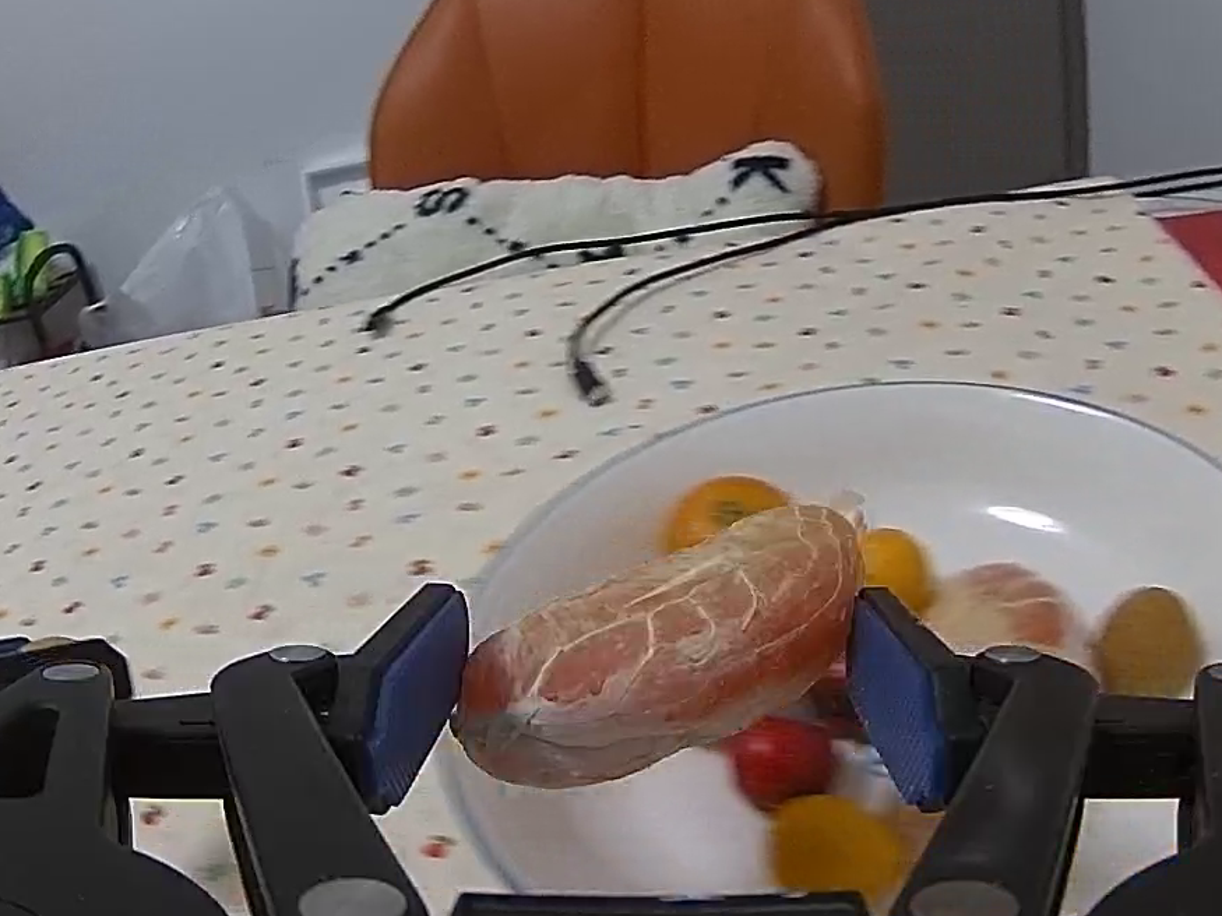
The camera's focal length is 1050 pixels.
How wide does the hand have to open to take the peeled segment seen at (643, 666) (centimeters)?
Roughly 2.3 cm
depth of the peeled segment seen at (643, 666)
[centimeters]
Roughly 11.8 cm
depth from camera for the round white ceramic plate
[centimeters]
Roughly 27.9 cm
